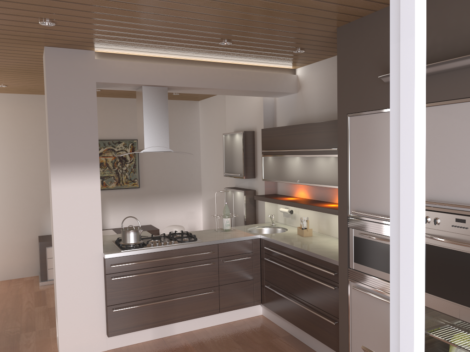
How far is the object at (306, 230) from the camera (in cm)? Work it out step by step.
Edges: (307, 217), (307, 236)
Actual size ~ 20.2 cm
Size in pixels = 236 - 217 = 19 px
Focal length ~ 410 px
Depth = focal length * actual size / size in pixels = 410 * 20.2 / 19 = 435.9 cm
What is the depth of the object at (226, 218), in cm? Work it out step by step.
Edges: (226, 202), (227, 231)
Actual size ~ 32.0 cm
Size in pixels = sqrt((227 - 226)**2 + (231 - 202)**2) = 29 px
Depth = focal length * actual size / size in pixels = 410 * 32.0 / 29 = 452.4 cm
